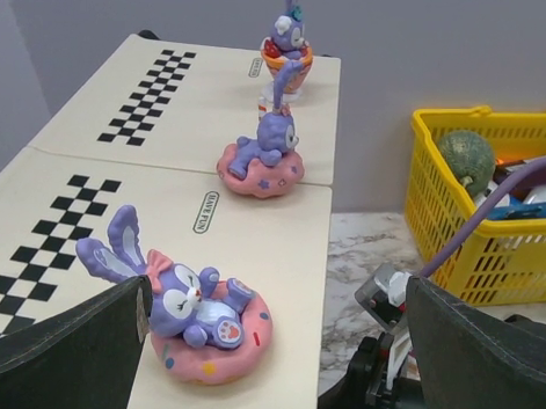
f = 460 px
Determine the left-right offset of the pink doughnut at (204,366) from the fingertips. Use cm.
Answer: 3.8 centimetres to the left
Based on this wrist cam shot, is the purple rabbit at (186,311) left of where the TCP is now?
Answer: yes
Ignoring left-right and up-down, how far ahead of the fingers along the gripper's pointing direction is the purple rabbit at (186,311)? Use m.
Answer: 0.028 metres
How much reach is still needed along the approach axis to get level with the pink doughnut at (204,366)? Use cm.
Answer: 0.9 centimetres
